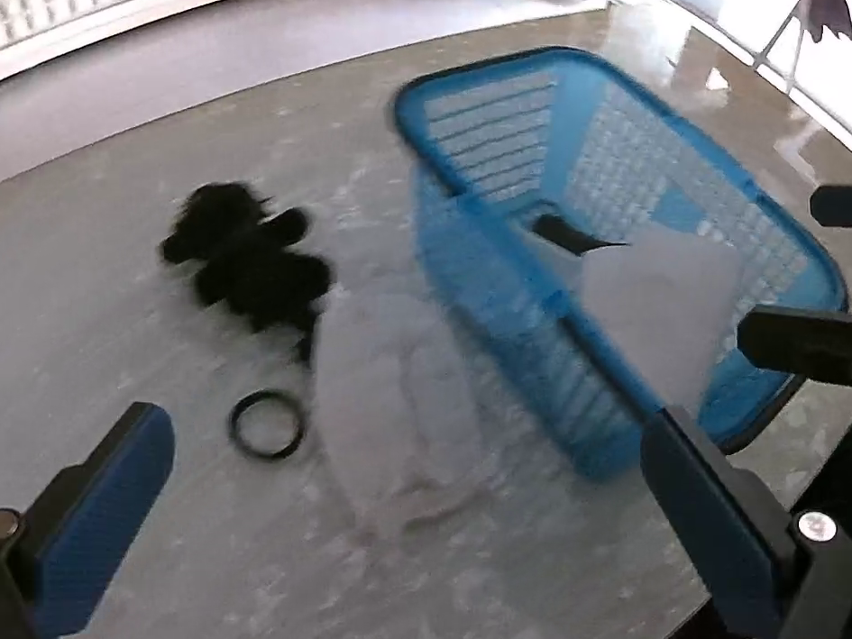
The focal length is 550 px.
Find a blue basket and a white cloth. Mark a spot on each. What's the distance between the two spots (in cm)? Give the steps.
Blue basket: at (517, 138), depth ≈ 38.5 cm
White cloth: at (397, 423), depth ≈ 30.9 cm
Gap across the image ≈ 19.9 cm
Depth gap = 38.5 − 30.9 = 7.6 cm
Distance = √(gap across the image² + depth gap²) = √(19.9² + 7.6²) = 21.3 cm
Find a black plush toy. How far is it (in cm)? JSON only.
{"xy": [251, 269], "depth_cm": 32.7}
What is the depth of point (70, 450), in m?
0.283
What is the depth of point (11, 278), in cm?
36.0
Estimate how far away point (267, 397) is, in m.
0.320
